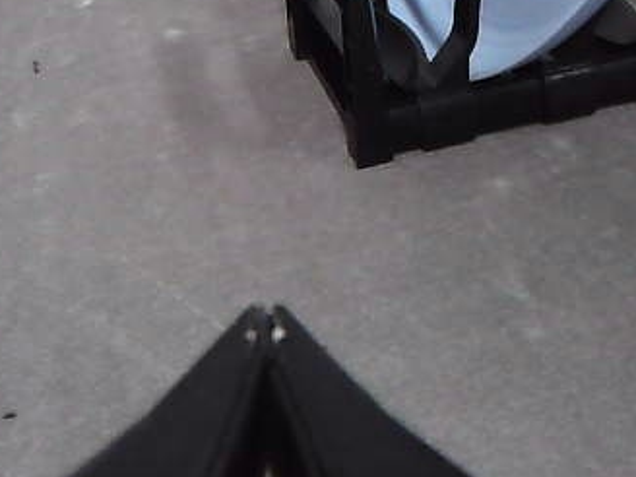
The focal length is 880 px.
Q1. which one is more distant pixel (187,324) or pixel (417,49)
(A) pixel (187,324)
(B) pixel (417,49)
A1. B

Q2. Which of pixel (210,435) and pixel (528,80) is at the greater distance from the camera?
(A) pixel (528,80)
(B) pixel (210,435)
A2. A

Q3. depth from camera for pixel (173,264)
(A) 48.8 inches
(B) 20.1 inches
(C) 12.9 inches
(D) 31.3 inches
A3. C

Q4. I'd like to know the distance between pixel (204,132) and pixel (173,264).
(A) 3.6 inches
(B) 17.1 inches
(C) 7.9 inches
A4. A

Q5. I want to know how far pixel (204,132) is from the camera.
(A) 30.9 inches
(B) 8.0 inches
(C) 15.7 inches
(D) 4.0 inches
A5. C

